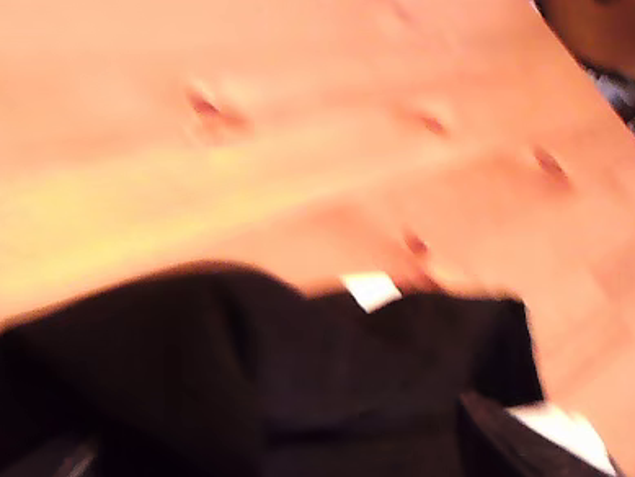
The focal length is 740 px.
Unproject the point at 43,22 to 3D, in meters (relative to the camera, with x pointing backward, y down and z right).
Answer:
(-0.336, -0.099, -0.125)

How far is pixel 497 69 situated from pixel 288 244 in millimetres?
307

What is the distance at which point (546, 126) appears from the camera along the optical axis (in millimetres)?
574

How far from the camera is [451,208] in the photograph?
0.44 m

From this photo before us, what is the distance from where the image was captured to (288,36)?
0.45 metres

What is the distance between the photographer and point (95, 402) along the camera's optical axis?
0.13m

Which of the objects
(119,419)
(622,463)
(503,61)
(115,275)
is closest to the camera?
(119,419)

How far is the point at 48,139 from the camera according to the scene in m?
0.30

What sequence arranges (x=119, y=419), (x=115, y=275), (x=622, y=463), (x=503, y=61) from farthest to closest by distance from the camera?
(x=503, y=61) → (x=622, y=463) → (x=115, y=275) → (x=119, y=419)

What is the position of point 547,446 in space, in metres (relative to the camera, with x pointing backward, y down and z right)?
(-0.108, 0.030, 0.033)

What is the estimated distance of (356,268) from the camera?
0.37 meters

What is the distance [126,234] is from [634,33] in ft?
2.34

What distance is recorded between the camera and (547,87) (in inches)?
24.27

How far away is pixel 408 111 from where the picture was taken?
47.5cm

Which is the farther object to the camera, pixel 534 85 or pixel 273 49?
pixel 534 85

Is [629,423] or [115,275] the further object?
[629,423]

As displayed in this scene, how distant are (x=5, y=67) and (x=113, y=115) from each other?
4.8 centimetres

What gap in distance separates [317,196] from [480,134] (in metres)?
0.18

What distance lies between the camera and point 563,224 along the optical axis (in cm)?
50.6

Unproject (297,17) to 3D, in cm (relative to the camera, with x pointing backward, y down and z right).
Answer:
(-46.3, -13.7, -1.2)

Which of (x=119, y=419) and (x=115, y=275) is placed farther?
(x=115, y=275)

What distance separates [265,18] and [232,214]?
15.8 centimetres
